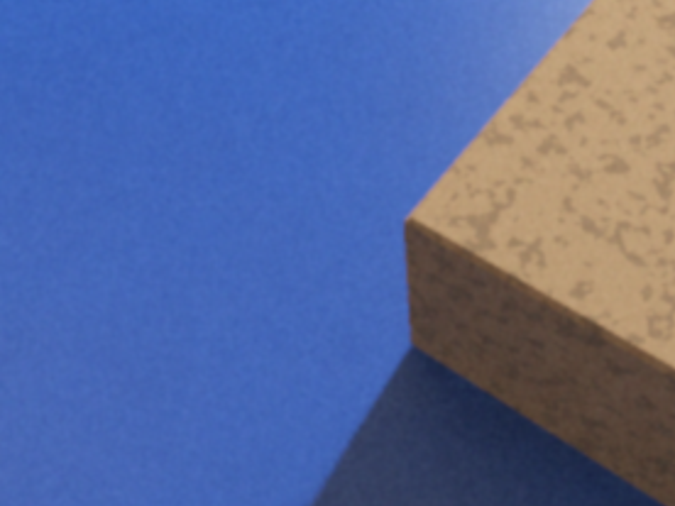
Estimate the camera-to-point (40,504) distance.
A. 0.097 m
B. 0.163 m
B
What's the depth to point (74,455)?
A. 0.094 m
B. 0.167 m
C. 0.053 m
B
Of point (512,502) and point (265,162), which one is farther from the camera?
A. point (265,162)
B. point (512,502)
A
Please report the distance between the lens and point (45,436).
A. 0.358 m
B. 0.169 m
B
